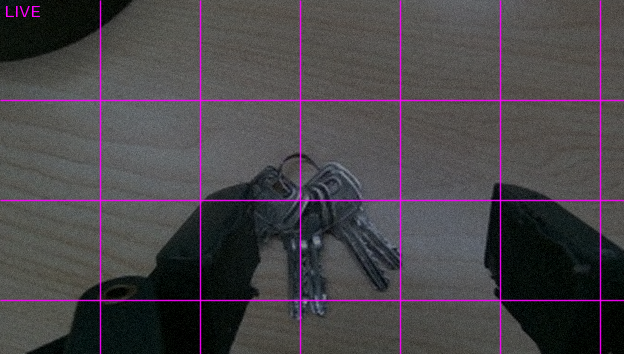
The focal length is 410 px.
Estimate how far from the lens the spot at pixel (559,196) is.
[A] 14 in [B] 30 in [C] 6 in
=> [C] 6 in
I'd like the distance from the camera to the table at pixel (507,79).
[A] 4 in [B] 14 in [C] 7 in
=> [C] 7 in
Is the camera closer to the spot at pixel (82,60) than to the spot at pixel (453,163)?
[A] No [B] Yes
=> [A] No
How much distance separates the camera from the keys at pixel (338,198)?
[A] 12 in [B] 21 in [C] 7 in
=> [C] 7 in
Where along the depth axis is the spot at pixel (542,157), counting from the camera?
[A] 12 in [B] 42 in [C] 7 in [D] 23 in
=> [C] 7 in
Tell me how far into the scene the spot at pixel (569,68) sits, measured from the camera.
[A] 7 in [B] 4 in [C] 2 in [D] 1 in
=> [A] 7 in
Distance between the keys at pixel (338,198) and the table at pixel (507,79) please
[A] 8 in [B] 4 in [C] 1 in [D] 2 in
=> [B] 4 in
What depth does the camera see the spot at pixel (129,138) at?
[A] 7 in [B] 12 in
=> [A] 7 in
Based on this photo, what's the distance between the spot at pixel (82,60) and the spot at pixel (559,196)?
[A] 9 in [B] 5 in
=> [A] 9 in
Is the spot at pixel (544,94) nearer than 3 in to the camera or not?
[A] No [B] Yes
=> [A] No
